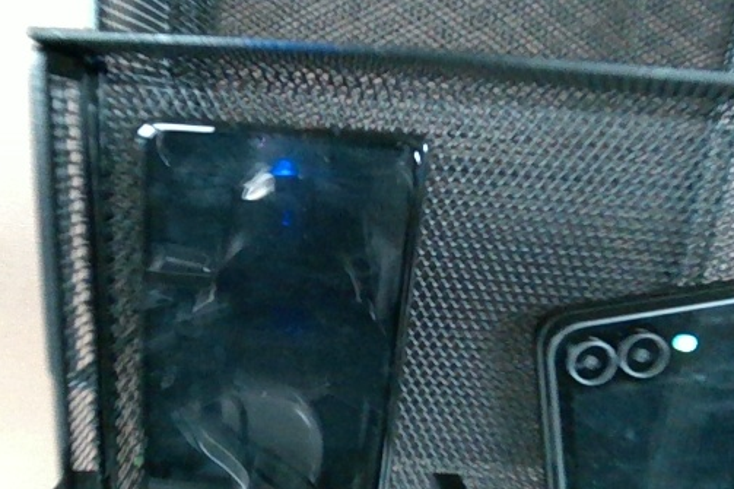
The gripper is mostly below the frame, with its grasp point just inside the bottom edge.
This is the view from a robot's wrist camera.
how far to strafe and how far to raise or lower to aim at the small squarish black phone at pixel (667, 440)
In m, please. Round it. 0.12 to the right; 0.01 up
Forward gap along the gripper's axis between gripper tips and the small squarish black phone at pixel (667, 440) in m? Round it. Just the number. 0.01
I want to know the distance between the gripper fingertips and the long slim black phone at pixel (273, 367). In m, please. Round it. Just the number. 0.05
